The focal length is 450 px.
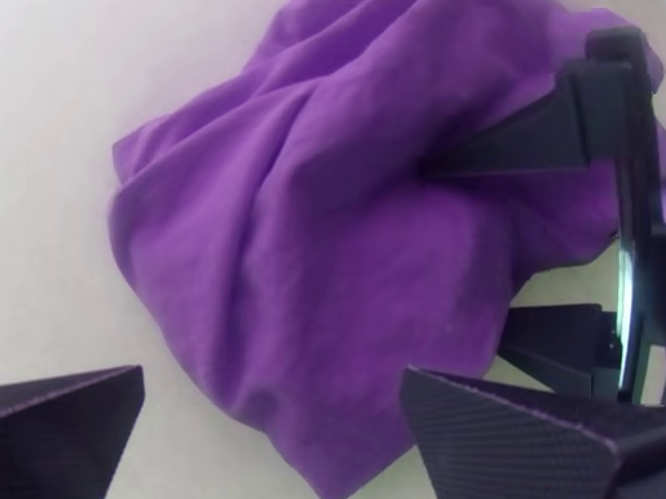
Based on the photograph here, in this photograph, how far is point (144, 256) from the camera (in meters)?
0.158

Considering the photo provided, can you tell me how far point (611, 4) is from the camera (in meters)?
0.316

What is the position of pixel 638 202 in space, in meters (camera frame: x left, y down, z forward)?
(-0.104, -0.017, 0.125)

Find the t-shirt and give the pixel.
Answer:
[326, 246]

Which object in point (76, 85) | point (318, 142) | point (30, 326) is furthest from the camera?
point (76, 85)

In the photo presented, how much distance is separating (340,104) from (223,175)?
0.049 m

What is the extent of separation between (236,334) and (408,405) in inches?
2.71

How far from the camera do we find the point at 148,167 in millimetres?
156

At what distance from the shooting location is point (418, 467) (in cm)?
20.6

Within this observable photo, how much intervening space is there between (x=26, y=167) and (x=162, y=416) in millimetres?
141

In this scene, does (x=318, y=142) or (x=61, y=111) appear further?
(x=61, y=111)

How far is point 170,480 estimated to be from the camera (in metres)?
0.177

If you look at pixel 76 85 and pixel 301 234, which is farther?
pixel 76 85

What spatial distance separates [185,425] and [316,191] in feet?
0.395

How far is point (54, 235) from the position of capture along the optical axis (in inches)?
7.11

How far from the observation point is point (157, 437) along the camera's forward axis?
0.586 ft

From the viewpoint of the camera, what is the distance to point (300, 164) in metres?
0.146

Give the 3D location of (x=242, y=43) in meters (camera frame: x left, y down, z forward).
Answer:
(0.046, -0.111, 0.218)
